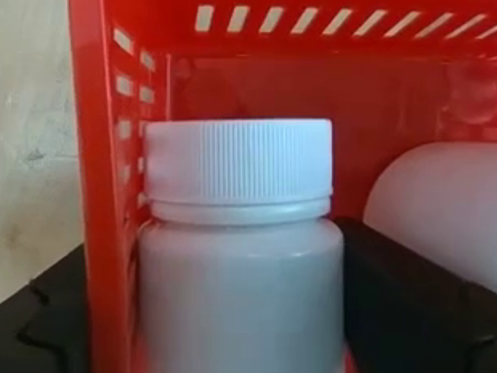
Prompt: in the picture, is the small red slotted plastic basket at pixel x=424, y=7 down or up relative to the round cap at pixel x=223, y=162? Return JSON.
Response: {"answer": "up"}

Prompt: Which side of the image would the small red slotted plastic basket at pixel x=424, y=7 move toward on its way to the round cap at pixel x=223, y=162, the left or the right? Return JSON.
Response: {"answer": "left"}

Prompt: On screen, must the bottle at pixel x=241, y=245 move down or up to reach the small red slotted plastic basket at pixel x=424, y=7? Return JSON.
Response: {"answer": "up"}

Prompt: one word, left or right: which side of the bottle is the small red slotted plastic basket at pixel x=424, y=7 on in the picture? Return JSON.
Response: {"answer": "right"}

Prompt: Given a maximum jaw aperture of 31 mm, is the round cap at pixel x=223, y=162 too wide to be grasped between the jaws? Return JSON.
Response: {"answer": false}

